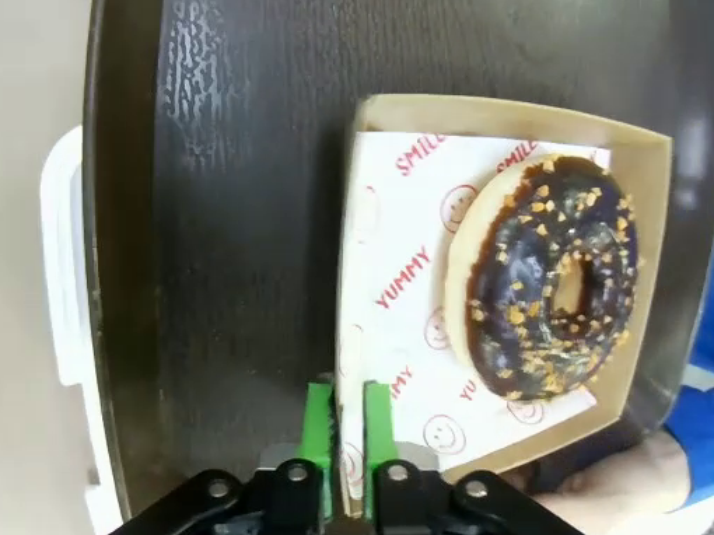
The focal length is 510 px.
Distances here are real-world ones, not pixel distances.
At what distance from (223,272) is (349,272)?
41mm

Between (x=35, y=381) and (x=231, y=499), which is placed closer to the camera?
(x=231, y=499)

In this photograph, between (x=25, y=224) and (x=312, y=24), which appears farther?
(x=25, y=224)

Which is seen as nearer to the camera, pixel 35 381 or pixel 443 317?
pixel 443 317

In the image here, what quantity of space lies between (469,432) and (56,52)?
326mm

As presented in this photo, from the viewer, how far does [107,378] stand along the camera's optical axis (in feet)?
0.41

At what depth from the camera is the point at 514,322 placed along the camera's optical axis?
0.15 meters

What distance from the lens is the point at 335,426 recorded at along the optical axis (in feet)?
0.40

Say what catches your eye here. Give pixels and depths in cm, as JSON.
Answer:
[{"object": "open cardboard box", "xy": [395, 280], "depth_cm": 15.0}, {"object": "tray", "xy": [241, 140], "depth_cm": 14.5}]

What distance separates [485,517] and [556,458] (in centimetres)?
15.7

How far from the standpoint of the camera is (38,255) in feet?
0.99

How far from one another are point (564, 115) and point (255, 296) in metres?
0.12

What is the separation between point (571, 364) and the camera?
0.16 meters

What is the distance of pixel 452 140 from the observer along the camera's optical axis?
0.15 metres

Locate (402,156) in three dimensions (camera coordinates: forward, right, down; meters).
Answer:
(0.145, 0.013, -0.032)

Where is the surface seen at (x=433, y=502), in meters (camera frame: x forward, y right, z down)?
(0.095, 0.016, 0.048)

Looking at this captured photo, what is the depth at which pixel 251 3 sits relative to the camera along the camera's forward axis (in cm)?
13.3

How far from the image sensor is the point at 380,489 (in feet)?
0.32
